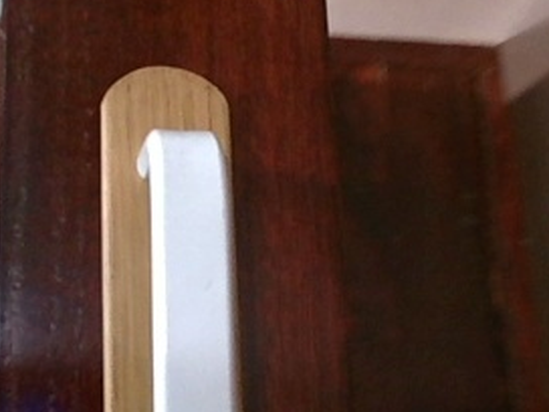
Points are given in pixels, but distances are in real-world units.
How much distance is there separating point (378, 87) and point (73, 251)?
17.4 centimetres

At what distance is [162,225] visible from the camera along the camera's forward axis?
0.467ft

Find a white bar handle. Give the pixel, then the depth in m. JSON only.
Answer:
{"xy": [194, 320], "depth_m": 0.137}

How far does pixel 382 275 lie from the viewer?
292mm

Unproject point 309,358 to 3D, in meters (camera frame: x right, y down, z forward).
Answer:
(0.008, 0.034, 0.176)

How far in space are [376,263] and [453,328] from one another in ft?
0.123

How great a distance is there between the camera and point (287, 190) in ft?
0.599

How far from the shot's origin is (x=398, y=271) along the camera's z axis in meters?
0.294

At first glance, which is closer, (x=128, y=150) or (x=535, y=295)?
(x=128, y=150)

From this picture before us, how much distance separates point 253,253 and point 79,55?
6.0 cm

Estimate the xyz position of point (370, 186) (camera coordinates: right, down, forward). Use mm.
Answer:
(36, -7, 298)

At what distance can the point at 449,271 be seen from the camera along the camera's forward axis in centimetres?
29.8

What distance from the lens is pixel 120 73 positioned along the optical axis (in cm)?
17.8

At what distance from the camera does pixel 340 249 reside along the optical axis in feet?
0.603

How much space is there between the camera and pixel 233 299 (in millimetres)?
140

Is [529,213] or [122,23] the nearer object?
[122,23]

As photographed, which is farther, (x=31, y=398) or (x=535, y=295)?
(x=535, y=295)

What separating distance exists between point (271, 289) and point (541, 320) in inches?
6.21
